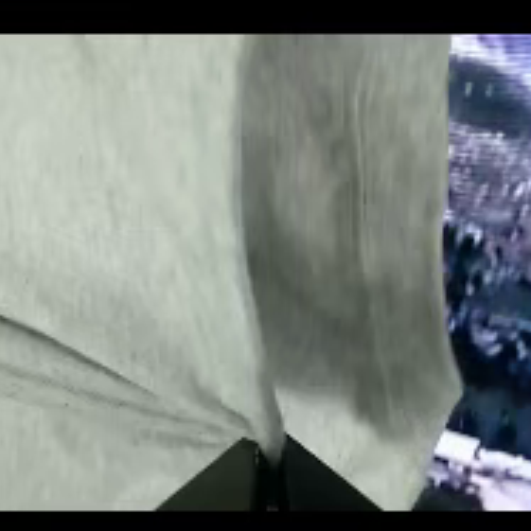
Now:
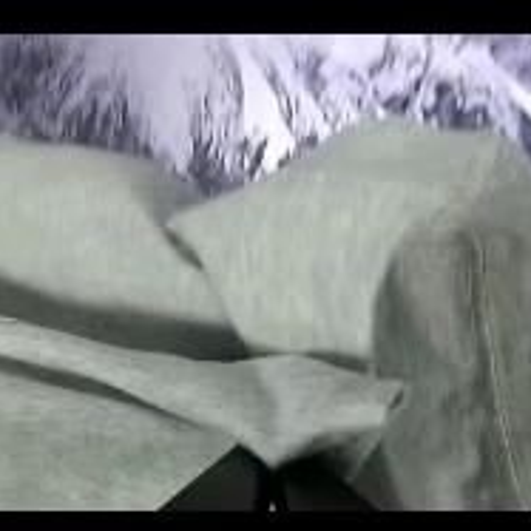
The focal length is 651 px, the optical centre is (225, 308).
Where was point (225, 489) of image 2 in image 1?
on the gripper
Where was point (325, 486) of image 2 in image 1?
on the gripper
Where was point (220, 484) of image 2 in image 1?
on the gripper
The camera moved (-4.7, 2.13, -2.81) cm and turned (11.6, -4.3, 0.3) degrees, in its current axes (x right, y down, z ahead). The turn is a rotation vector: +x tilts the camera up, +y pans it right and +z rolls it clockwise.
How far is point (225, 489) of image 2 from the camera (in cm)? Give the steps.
In image 1: it moves with the camera, so can't triangulate
Depth by eye: about 14.6 cm
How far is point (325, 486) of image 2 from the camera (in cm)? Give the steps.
In image 1: it moves with the camera, so can't triangulate
Depth by eye: about 14.7 cm
